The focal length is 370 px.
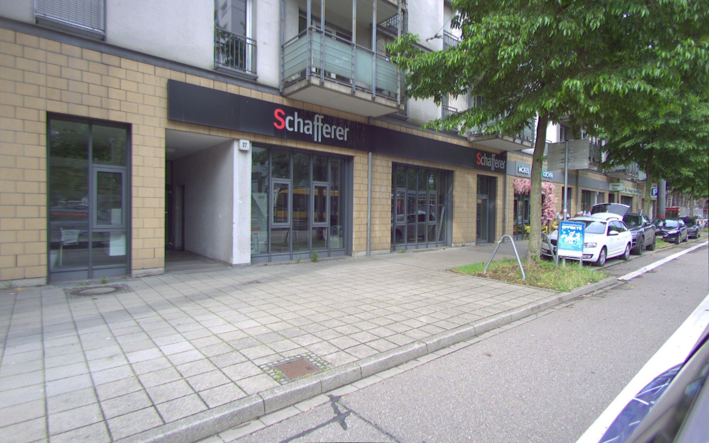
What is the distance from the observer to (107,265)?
7.35 m

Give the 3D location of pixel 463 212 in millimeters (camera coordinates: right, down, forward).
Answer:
(4602, -175, 14861)

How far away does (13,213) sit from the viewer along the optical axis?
6174 millimetres

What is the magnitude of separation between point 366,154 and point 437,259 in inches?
147

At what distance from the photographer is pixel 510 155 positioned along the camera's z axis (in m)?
17.4

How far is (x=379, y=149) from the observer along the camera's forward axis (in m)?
11.5

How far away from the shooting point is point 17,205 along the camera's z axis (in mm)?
6197

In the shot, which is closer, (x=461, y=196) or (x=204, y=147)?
(x=204, y=147)

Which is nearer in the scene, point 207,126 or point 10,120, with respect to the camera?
point 10,120

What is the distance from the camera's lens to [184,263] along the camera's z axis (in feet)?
30.3

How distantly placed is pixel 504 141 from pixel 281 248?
9.93 metres

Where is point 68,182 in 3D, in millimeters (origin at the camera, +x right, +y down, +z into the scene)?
(-6942, -825, 9043)

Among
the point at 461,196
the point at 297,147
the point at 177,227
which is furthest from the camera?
the point at 461,196

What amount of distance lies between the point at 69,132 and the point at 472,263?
10.4 m

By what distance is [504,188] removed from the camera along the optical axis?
56.0ft

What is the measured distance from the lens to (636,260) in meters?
13.0

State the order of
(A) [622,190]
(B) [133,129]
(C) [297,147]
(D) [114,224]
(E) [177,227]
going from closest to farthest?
(B) [133,129], (D) [114,224], (C) [297,147], (E) [177,227], (A) [622,190]

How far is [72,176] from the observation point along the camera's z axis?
9.11m

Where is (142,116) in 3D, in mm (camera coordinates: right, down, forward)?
(-4163, -1937, 7359)

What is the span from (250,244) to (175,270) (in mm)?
2652

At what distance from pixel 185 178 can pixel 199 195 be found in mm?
1446

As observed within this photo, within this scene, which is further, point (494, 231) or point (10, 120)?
point (494, 231)

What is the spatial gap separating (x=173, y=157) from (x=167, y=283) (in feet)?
21.5
